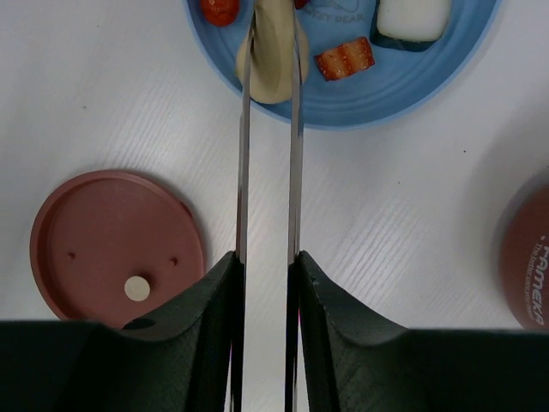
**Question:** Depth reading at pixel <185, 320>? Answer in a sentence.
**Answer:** Its depth is about 7.5cm.

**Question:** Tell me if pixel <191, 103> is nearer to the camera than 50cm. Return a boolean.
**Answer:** True

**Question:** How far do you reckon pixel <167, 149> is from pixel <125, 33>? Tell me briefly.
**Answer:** approx 8.8cm

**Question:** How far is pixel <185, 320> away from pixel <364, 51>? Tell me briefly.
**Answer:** About 20.3cm apart.

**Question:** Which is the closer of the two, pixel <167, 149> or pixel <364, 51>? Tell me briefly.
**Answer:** Should be pixel <364, 51>.

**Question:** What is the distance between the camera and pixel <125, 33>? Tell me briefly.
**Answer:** 24.2cm.

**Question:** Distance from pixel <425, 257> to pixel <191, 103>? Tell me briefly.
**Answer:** Approximately 21.2cm.

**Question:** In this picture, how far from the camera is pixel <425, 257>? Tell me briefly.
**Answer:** Close to 25.8cm.

